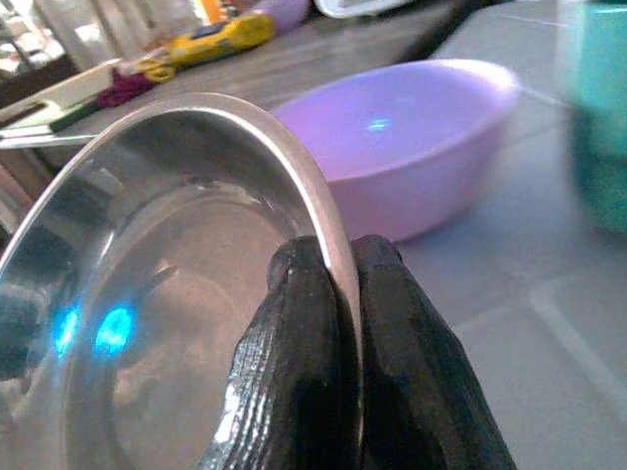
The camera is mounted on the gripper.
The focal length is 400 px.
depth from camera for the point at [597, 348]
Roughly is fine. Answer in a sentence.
The range from the camera to the point at [597, 348] is 12 cm.
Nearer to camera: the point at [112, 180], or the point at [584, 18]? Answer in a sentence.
Looking at the point at [112, 180] and the point at [584, 18], the camera sits closer to the point at [584, 18].
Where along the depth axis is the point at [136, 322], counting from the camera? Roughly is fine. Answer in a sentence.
Relative to the camera, the point at [136, 322] sits at a depth of 16 cm.
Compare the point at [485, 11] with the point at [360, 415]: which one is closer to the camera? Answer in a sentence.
Of the point at [485, 11] and the point at [360, 415], the one in front from the camera's view is the point at [360, 415].
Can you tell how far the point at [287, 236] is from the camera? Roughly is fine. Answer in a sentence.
The camera sees the point at [287, 236] at a depth of 12 cm.
